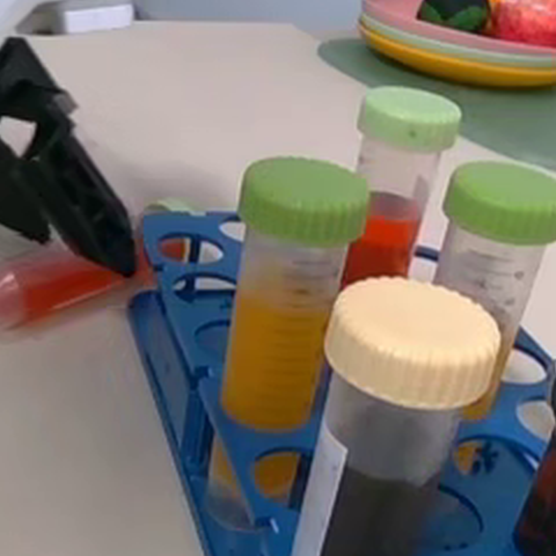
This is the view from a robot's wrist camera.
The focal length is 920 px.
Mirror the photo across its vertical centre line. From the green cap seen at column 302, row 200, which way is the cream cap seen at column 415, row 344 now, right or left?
left
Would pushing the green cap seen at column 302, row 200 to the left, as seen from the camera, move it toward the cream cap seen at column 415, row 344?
no
